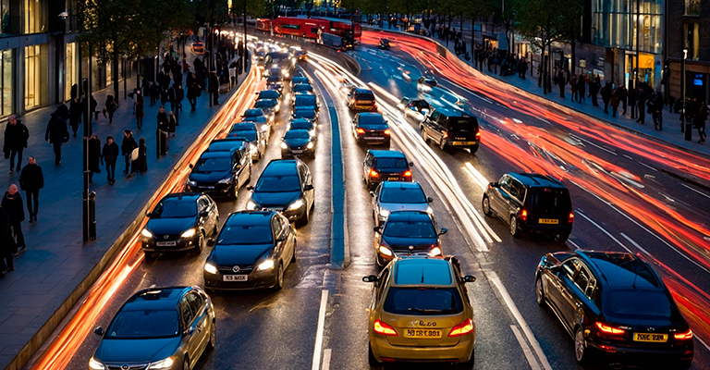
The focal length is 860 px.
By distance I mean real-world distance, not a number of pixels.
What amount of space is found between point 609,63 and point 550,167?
1619 inches

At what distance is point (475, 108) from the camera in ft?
185

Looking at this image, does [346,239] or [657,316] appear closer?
[657,316]

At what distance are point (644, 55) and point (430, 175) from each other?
37720mm

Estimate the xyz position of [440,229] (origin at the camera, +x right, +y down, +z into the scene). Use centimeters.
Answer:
(212, 111, 2142)

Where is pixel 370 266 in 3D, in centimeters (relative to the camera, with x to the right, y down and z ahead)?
(36, 192, 2027)

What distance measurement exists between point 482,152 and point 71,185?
18.0 m

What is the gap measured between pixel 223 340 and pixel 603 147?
28.5 metres

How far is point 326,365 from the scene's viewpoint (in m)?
13.8

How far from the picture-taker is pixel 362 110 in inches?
2136

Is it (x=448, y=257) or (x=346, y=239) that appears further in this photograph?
(x=346, y=239)

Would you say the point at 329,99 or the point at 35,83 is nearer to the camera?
the point at 35,83

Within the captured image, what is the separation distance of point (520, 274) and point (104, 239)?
1022cm

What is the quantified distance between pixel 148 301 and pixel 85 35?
33456 mm

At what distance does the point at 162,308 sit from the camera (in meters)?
13.3

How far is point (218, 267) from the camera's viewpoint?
1758cm

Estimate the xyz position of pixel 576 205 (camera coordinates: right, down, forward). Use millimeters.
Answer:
(7034, 661, 27391)

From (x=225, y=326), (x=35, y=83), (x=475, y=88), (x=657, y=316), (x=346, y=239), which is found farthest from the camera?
(x=475, y=88)

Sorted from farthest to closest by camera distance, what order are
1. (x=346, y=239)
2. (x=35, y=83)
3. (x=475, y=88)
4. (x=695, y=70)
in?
1. (x=475, y=88)
2. (x=695, y=70)
3. (x=35, y=83)
4. (x=346, y=239)

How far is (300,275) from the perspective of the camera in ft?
64.1

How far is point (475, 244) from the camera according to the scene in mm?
22500

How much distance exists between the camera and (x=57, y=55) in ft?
163

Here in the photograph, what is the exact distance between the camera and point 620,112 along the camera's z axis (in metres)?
53.2
